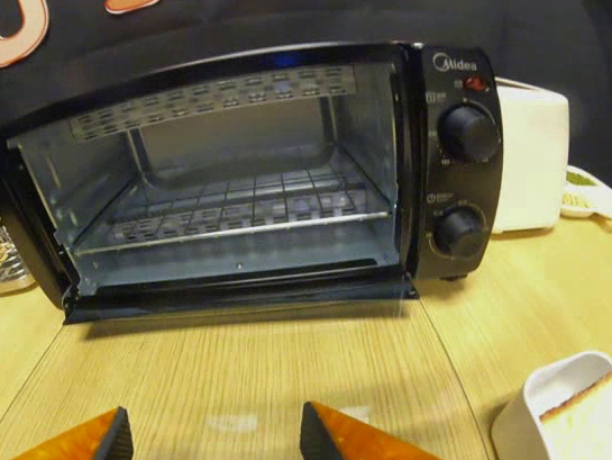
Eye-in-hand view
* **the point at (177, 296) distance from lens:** 9.2 inches
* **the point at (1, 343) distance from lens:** 8.8 inches
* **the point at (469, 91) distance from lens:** 7.1 inches
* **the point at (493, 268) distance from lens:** 10.8 inches
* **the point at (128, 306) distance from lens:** 8.9 inches
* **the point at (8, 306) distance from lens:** 10.4 inches
